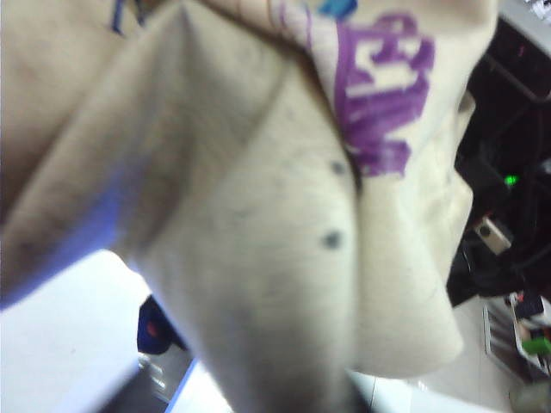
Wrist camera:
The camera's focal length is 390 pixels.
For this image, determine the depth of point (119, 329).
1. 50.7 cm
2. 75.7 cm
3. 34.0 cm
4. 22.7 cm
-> 1
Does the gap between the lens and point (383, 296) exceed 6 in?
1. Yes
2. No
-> 2
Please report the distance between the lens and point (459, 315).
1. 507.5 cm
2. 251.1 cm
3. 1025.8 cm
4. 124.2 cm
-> 2
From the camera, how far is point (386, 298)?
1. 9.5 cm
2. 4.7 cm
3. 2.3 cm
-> 1
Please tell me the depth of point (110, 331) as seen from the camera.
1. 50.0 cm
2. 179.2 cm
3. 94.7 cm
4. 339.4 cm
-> 1
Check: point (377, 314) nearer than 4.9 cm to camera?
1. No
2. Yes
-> 1
